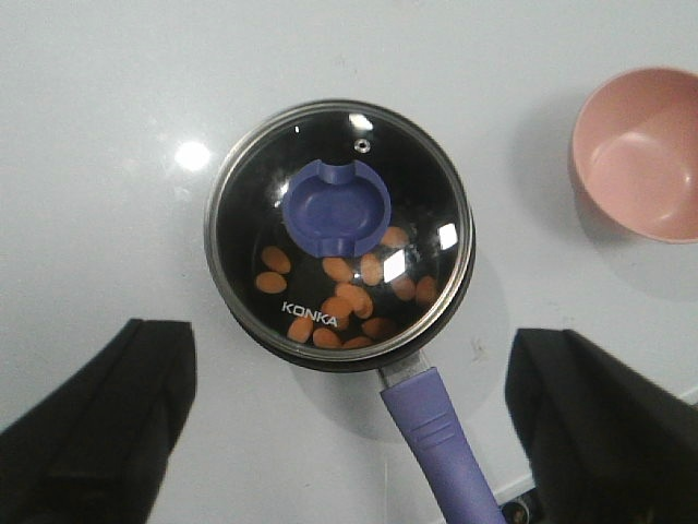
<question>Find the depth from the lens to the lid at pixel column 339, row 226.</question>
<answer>The distance from the camera to the lid at pixel column 339, row 226 comes out to 12.0 inches.</answer>
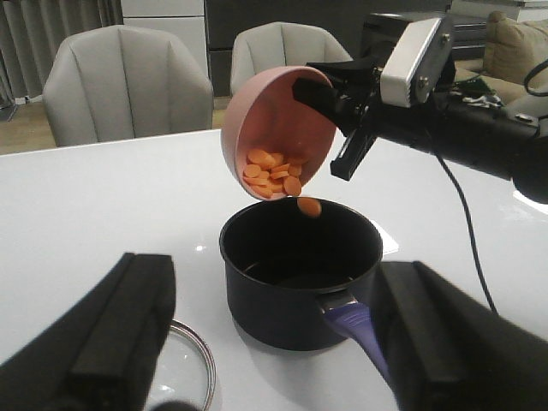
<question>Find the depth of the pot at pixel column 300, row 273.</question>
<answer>The distance from the camera to the pot at pixel column 300, row 273 comes out to 20.2 inches.</answer>
